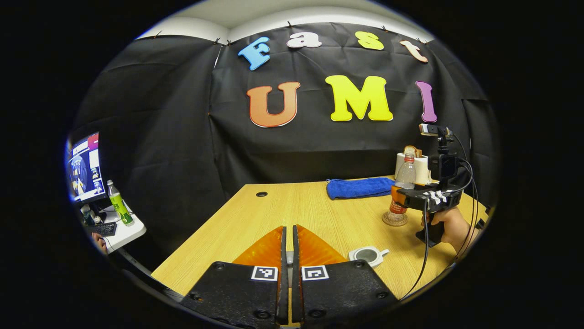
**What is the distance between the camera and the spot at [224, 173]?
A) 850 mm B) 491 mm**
A) 850 mm

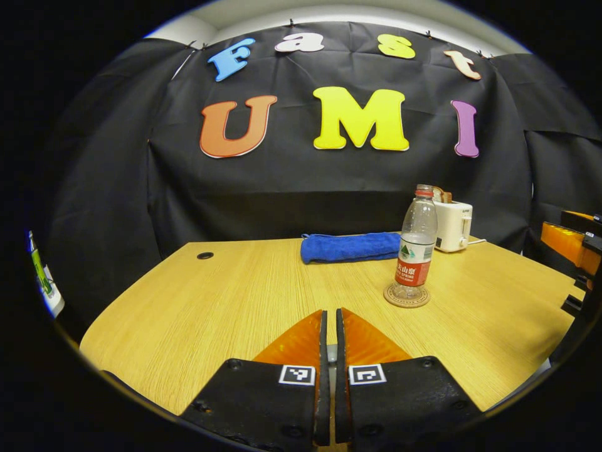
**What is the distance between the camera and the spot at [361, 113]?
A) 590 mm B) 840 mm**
A) 590 mm

